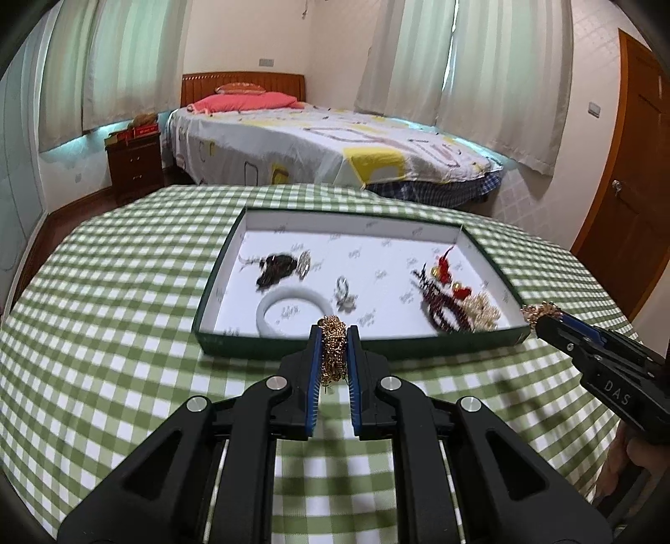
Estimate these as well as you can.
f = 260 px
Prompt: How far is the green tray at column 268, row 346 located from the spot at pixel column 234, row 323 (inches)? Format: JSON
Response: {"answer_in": 2.3}

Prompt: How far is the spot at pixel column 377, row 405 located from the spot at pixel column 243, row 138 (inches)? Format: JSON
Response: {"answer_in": 37.4}

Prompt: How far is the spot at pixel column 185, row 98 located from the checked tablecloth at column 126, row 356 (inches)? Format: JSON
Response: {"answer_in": 94.4}

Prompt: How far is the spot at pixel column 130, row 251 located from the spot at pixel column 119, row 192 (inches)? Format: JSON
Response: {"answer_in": 73.4}

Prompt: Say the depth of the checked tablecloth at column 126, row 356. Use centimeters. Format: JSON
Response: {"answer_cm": 16.4}

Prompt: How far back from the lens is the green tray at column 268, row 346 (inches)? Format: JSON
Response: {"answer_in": 7.0}

